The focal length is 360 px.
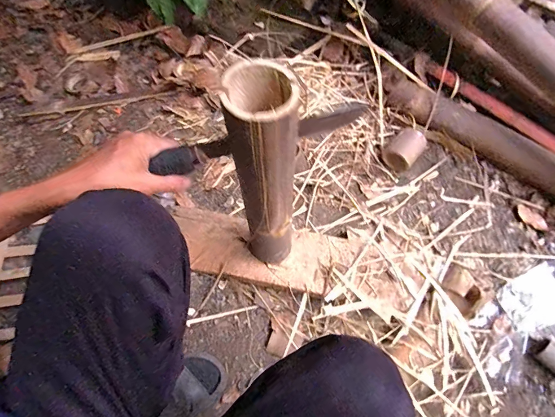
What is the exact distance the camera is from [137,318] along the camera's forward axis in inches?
14.50

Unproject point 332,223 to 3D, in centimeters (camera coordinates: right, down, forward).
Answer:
(12.2, 3.3, 78.5)

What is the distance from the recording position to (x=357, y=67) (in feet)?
3.22

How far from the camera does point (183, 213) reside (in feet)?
2.45

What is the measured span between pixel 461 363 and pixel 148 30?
1161 millimetres

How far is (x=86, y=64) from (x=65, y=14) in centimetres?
30.2

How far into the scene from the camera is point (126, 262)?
13.92 inches

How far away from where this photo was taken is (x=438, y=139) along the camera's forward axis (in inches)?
33.48

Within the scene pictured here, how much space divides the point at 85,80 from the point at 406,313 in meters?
0.98

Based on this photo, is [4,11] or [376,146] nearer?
[376,146]

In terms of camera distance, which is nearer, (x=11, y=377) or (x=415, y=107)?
(x=11, y=377)

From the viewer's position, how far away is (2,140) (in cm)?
93.0

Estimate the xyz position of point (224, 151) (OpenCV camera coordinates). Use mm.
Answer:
(-64, -70, 442)

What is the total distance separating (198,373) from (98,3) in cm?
117.0

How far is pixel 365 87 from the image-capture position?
935 millimetres

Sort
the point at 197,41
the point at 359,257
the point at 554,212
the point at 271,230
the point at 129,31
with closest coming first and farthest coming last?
the point at 271,230 < the point at 359,257 < the point at 554,212 < the point at 197,41 < the point at 129,31

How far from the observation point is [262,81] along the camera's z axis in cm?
38.5

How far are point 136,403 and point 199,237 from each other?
0.39m

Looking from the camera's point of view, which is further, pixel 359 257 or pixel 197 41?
pixel 197 41

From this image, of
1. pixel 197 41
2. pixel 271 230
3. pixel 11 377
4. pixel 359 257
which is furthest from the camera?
pixel 197 41

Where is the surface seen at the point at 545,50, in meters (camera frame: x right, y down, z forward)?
(0.508, -0.300, 0.670)

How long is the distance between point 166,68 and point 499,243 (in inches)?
37.96

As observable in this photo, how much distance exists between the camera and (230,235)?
730 millimetres
